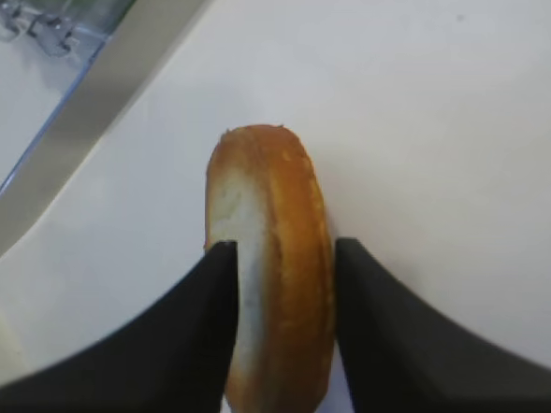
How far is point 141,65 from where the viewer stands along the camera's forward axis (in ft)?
0.716

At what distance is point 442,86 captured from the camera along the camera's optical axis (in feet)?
0.539

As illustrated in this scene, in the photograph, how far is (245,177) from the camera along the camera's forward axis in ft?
0.439

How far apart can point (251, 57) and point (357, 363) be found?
14.4cm

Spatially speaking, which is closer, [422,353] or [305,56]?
[422,353]

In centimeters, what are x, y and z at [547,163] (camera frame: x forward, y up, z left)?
(15.1, 1.4, -9.0)

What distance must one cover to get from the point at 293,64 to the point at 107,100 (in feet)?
0.314

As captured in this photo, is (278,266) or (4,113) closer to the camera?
(278,266)

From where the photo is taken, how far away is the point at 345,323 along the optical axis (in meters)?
0.106

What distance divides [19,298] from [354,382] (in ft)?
0.740

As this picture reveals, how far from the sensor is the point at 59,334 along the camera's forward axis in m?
0.247

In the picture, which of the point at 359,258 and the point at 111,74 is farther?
the point at 111,74

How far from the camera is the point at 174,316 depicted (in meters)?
0.081

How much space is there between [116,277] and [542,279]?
18.4 cm

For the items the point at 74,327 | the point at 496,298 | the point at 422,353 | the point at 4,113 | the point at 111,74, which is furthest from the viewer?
the point at 4,113

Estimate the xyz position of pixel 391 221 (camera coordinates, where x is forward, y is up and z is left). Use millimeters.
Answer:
(173, -6, -44)

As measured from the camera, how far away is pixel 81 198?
0.241 m

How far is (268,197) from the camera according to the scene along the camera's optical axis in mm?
122

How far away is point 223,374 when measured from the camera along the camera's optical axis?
0.107m

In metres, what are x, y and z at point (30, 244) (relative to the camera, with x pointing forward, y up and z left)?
(0.257, -0.021, 0.135)

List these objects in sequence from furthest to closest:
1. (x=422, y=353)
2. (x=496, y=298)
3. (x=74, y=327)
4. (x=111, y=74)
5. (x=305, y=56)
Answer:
1. (x=74, y=327)
2. (x=111, y=74)
3. (x=305, y=56)
4. (x=496, y=298)
5. (x=422, y=353)

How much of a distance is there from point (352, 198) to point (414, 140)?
32 mm

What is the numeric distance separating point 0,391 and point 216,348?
0.045 m
